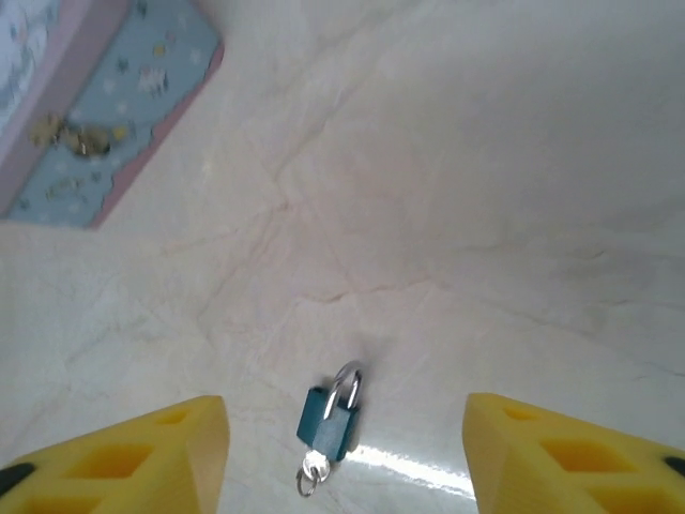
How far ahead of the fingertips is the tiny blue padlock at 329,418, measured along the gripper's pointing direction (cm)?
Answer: 6.7 centimetres
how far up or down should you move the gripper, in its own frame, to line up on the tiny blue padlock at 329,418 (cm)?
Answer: down: 7.3 centimetres
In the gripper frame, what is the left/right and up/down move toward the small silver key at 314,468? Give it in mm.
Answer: left: 13 millimetres; down: 105 millimetres
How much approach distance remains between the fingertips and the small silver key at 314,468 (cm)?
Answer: 6.7 centimetres
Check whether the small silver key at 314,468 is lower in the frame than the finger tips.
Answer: yes
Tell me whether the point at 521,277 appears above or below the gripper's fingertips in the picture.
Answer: above
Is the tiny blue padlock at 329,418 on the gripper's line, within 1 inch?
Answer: no
